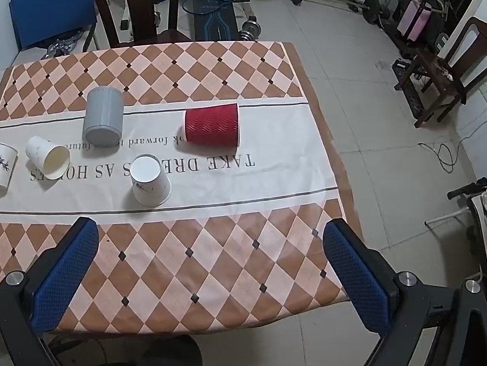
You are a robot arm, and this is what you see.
How wide is the red paper cup at pixel x=215, y=124, so I know how far to open the claw, in inches? Leave out the unit. 4.1
Can you estimate how wide the white paper cup at pixel x=149, y=180 actually is, in inches? Leave out the unit. 2.4
What depth does the camera see the white paper cup at pixel x=149, y=180 at, in inches? Leave out the unit. 16.5
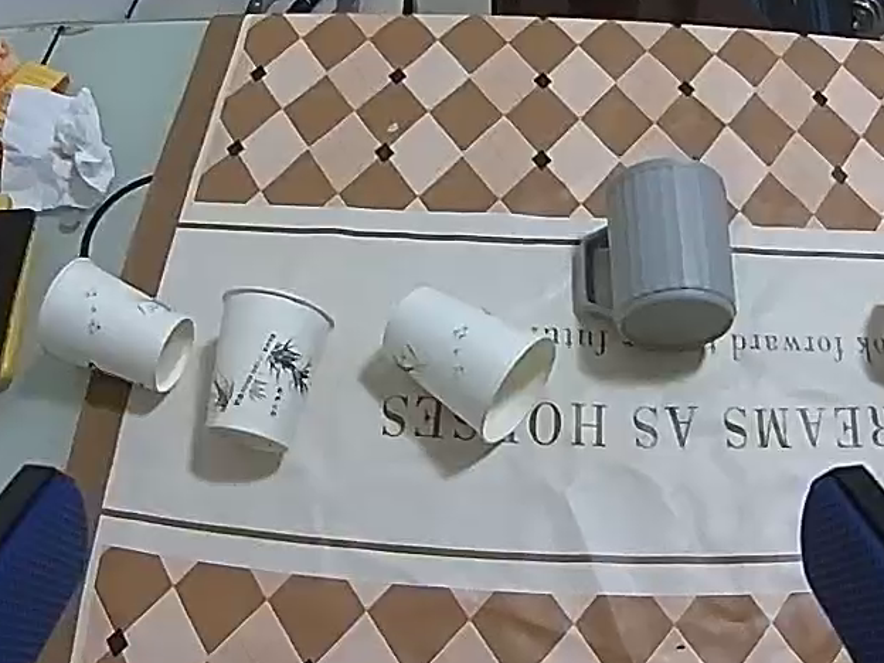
How wide is the white cup at pixel x=483, y=366, so I know how far to open the claw, in inches? Leave out the unit. 2.3
What depth does the camera see the grey mug at, in inches? Leave out the unit. 20.4
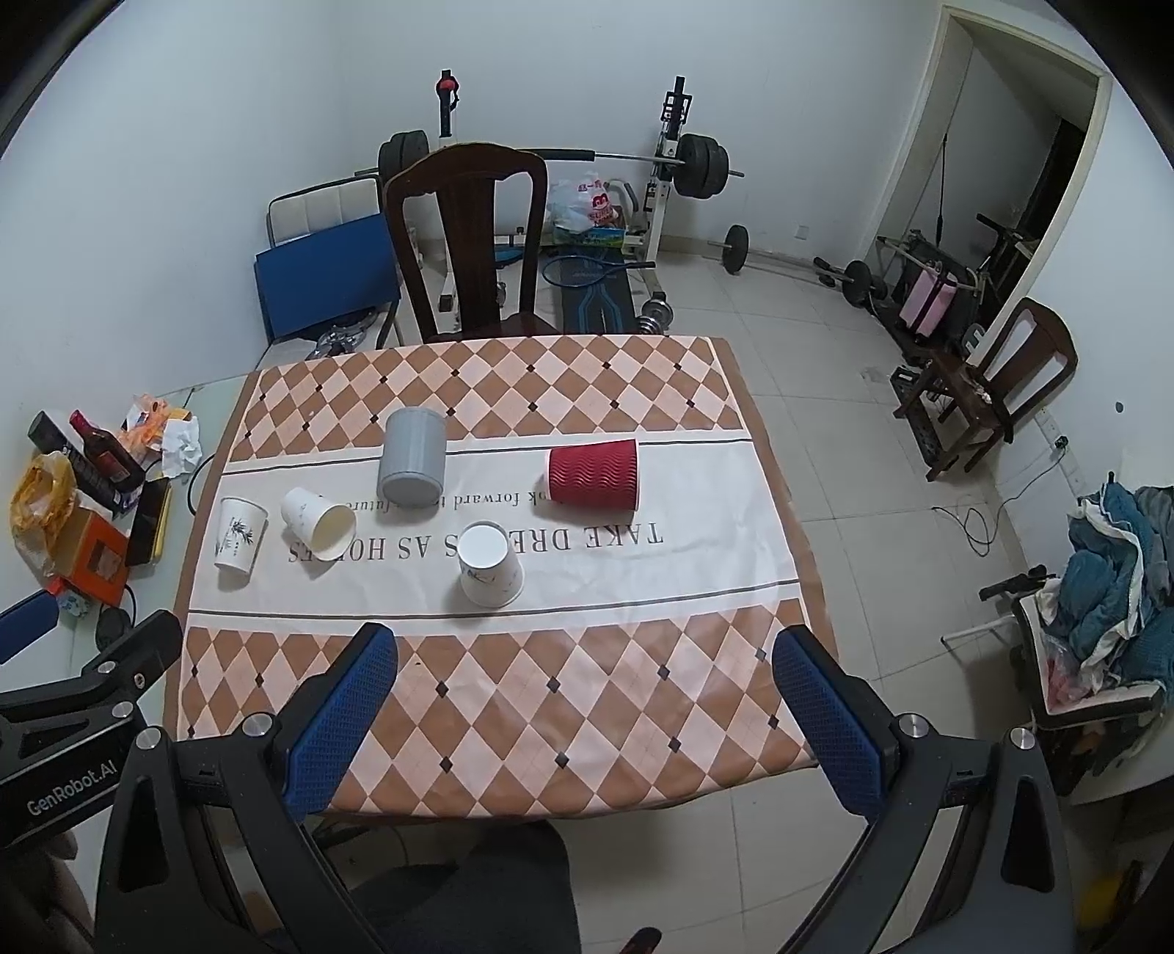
How wide is the red ribbed cup at pixel x=585, y=475, so I know how far to open the claw, in inches? Leave out the unit. 4.0
What depth does the camera see the red ribbed cup at pixel x=585, y=475 at, in inches? Leave out the unit. 20.2
